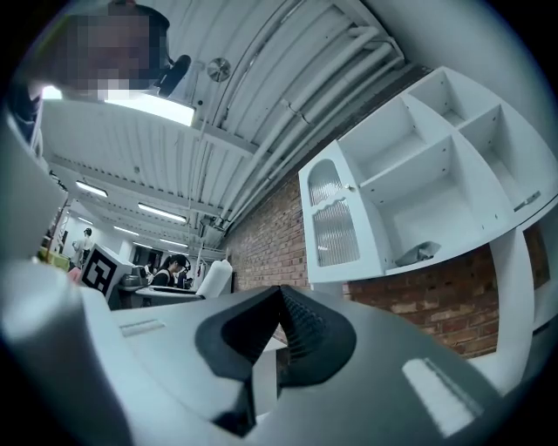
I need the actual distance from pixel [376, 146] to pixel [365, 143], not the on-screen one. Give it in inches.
2.8 in.

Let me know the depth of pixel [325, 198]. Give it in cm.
57.1 cm.

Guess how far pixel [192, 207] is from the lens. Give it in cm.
264.0 cm.

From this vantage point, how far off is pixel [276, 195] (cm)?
170.5 cm.

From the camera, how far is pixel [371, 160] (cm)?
61.1 cm.

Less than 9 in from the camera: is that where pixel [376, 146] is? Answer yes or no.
No.

